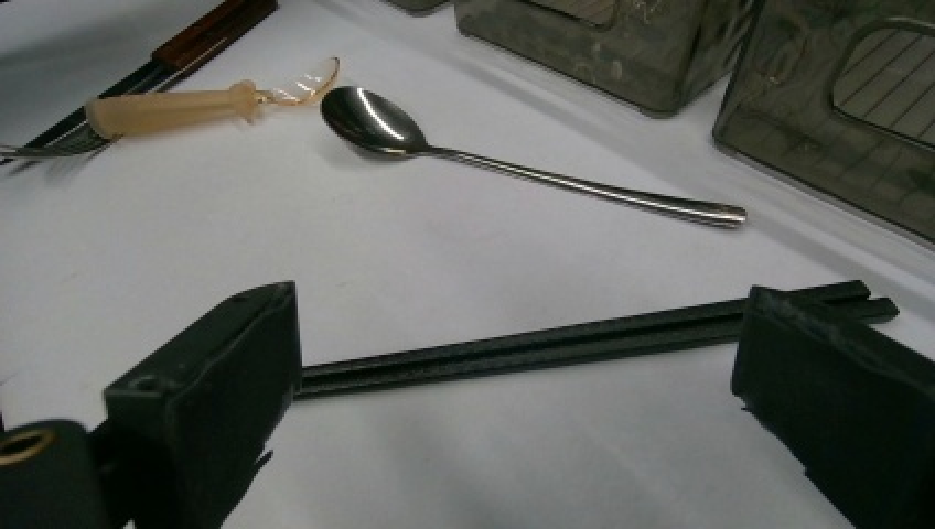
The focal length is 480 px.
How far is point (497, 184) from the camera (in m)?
0.20
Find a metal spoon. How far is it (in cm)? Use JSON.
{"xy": [364, 117], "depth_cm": 21.1}
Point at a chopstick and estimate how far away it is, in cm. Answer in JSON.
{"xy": [700, 325], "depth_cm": 14.6}
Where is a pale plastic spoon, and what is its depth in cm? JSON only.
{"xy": [146, 113], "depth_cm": 23.8}
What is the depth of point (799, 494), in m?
0.12
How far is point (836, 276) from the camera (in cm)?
15.5
